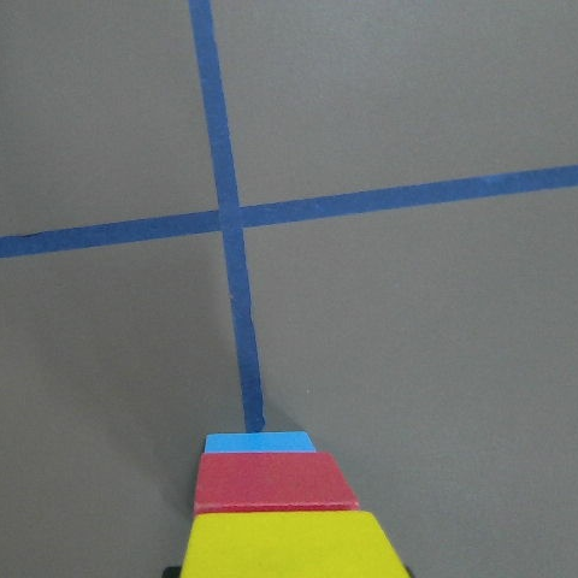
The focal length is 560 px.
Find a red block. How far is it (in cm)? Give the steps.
Position in the image: (272, 481)
Edge pixels: (197, 483), (345, 480)
Apparent size = √((345 − 197)² + (483 − 480)²) = 148 px
Real size ≈ 5.1 cm
Depth = focal length × real size ÷ apparent size = 560 × 5.1 ÷ 148 = 19.3 cm
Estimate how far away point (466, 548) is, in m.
0.27
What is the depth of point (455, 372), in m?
0.27
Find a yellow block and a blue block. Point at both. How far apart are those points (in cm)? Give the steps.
Yellow block: pixel (255, 544), depth ≈ 14.4 cm
Blue block: pixel (269, 440), depth ≈ 25.4 cm
Gap across the image ≈ 0.8 cm
Depth gap = 25.4 − 14.4 = 11.0 cm
Distance = √(gap across the image² + depth gap²) = √(0.8² + 11.0²) = 11.0 cm
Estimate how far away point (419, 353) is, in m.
0.27
